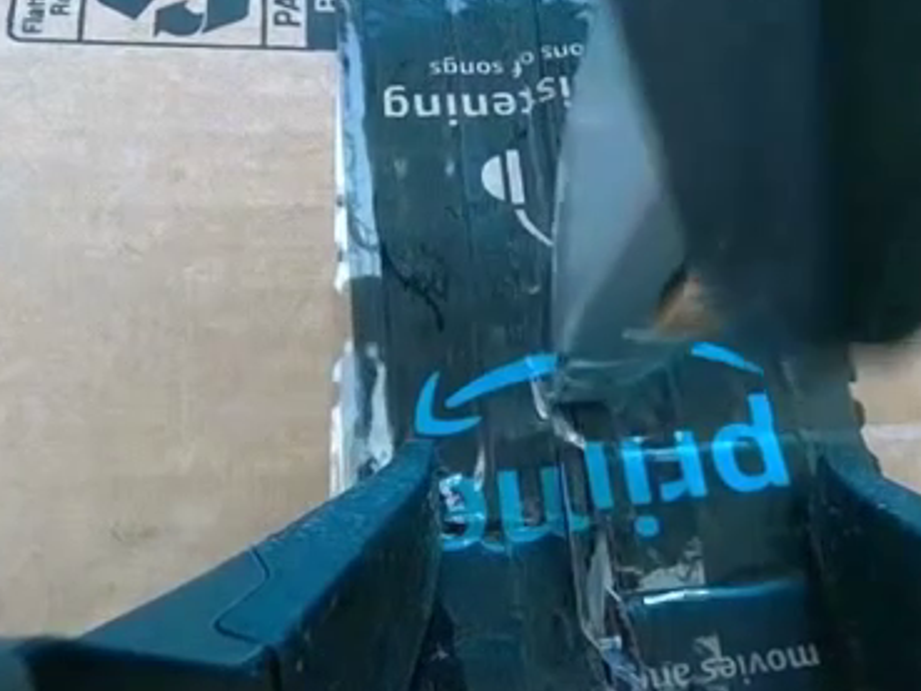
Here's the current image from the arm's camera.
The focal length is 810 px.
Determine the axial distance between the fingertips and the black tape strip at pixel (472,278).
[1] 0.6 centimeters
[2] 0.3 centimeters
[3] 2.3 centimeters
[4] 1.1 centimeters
3
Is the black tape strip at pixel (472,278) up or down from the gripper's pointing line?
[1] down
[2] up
2
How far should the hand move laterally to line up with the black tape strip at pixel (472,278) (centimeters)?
1.9 centimeters to the left
